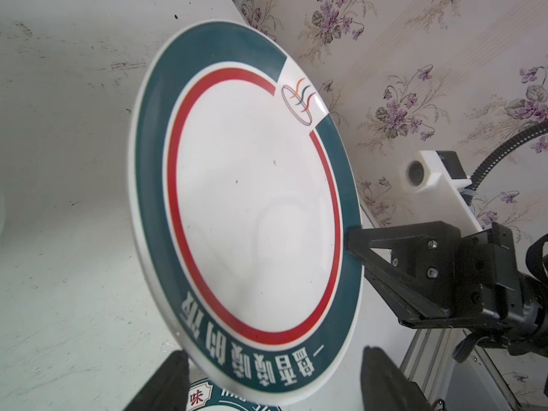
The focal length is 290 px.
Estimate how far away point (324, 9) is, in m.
0.540
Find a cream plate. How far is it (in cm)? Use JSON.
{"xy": [243, 190], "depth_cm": 15.5}
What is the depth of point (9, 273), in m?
0.242
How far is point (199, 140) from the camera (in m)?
0.130
